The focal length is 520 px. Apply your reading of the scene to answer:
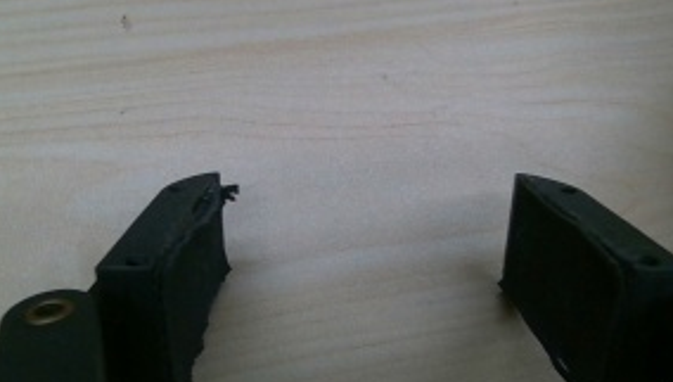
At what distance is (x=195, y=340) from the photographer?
78 millimetres

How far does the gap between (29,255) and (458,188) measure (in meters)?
0.095

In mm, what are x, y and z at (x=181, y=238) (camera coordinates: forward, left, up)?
(74, 22, -7)

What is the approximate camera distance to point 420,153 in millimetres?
123

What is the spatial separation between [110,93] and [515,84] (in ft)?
0.338

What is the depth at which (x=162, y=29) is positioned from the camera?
0.450ft

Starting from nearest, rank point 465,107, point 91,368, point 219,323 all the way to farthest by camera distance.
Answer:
point 91,368 → point 219,323 → point 465,107

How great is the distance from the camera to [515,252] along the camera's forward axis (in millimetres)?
91

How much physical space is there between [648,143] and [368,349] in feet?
0.282

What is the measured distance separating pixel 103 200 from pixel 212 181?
3.9 cm

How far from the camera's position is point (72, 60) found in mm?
131

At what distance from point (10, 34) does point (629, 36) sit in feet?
0.552

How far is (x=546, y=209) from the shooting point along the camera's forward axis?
3.21 inches

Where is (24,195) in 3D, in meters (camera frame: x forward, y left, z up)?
(0.114, 0.070, -0.001)

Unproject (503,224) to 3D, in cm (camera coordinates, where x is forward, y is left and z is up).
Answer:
(11.6, -3.7, -0.7)

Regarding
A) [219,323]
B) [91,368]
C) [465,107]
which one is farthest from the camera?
[465,107]

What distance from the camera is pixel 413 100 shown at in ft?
0.426

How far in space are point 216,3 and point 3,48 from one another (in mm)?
57

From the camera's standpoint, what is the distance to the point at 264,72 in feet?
0.433

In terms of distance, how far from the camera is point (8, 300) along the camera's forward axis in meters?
0.104

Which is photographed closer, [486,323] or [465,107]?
[486,323]

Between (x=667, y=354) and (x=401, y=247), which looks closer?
(x=667, y=354)
